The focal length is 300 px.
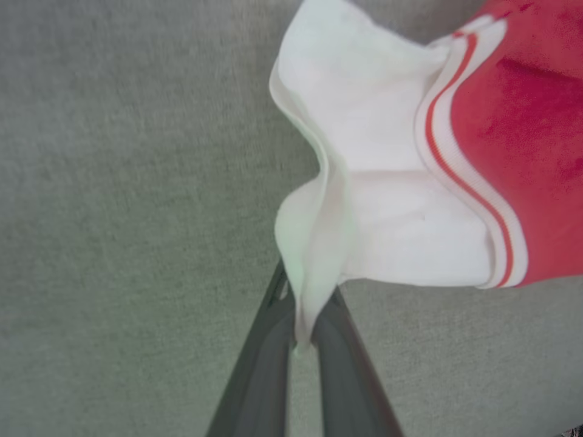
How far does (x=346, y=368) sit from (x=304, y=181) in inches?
2.90

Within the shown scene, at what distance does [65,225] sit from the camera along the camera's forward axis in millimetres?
111

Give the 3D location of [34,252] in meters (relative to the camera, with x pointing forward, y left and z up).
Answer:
(0.112, 0.096, -0.013)

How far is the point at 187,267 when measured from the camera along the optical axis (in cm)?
11.9

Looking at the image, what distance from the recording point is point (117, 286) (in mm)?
118

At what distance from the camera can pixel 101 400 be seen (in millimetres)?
126

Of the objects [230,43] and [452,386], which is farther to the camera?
[452,386]

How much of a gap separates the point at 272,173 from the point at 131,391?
11.0 cm

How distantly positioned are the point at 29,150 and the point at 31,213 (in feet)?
0.076

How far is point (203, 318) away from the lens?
124 mm

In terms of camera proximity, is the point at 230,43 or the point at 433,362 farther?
the point at 433,362

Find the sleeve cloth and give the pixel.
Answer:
[369, 199]

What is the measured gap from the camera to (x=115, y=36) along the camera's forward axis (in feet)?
0.340

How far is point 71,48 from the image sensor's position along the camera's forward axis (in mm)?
103

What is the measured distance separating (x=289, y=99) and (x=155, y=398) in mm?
136

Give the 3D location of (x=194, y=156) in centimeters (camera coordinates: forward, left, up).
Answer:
(11.2, 3.6, 2.4)

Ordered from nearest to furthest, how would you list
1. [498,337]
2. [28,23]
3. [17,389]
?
[28,23] → [17,389] → [498,337]

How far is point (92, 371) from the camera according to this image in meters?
0.123
